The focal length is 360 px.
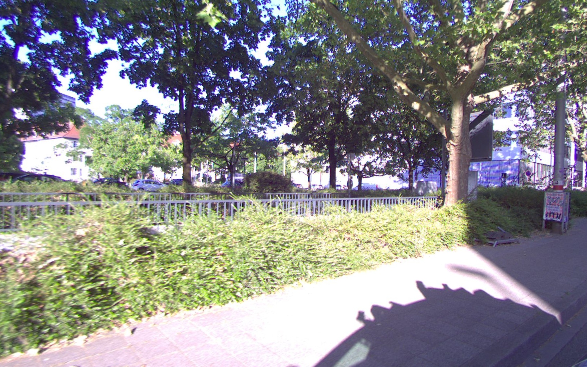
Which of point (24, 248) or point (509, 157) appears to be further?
point (509, 157)

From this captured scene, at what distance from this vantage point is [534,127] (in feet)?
86.7

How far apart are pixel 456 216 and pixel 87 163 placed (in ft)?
254

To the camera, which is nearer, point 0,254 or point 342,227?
point 0,254

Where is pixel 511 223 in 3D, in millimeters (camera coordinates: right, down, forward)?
(5964, 1064, 9732)

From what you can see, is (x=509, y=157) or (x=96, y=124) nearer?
(x=509, y=157)

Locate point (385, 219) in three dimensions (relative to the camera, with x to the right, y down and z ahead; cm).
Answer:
(164, 62, 641)

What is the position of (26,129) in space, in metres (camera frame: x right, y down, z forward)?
(-14.98, -2.89, 20.28)

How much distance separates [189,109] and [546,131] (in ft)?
82.0

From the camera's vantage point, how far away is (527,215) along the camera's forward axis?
11.3 meters

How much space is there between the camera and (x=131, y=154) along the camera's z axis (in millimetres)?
55149

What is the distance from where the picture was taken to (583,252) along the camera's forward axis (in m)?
7.62

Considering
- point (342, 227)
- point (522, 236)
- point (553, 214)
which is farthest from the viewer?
point (553, 214)

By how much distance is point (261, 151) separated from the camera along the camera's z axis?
94.8 feet

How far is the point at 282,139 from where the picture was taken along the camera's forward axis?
22483 mm

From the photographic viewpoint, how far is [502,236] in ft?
27.3

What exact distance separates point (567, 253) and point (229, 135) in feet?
72.6

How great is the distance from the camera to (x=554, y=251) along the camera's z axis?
758cm

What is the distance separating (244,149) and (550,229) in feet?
70.8

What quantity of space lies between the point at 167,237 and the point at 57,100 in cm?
2001

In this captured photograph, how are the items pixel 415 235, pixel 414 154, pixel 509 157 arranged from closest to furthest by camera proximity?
pixel 415 235
pixel 414 154
pixel 509 157

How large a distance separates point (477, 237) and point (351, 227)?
167 inches

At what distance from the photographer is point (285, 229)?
17.3 feet
